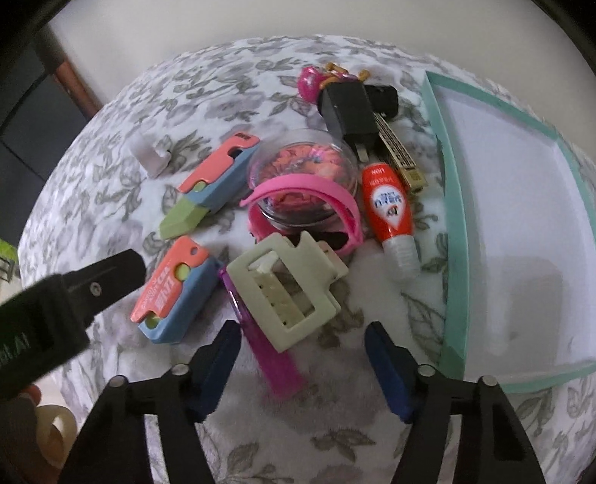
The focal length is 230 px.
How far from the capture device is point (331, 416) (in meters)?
0.100

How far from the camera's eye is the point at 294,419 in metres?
0.102

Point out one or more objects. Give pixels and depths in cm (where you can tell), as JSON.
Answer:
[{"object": "orange glue bottle", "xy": [390, 206], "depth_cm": 12.7}, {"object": "black charger", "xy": [349, 109], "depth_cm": 13.9}, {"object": "magenta strip", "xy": [274, 358], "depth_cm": 11.1}, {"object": "white clip", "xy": [153, 155], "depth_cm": 17.4}, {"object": "pink band", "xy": [308, 206]}, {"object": "teal-rimmed white tray", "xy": [454, 222], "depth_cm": 12.1}]

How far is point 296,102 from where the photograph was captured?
0.692 feet

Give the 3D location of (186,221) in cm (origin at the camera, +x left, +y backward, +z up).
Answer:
(7.8, -15.1, 1.6)

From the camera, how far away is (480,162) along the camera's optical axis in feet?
0.499

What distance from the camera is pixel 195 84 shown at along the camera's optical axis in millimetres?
282

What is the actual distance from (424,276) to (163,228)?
181 mm

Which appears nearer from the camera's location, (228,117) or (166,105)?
(228,117)

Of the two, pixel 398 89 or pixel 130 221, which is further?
pixel 398 89

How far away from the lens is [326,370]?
112mm

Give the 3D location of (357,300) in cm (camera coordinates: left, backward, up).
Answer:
(-3.4, -12.6, -3.3)

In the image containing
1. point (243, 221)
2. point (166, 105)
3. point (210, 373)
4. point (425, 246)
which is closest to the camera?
point (210, 373)

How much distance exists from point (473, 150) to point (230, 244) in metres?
0.224

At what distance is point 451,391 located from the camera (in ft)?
0.179

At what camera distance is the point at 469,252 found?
4.89 inches

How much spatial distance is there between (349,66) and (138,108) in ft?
1.181

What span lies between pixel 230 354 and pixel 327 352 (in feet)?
0.177
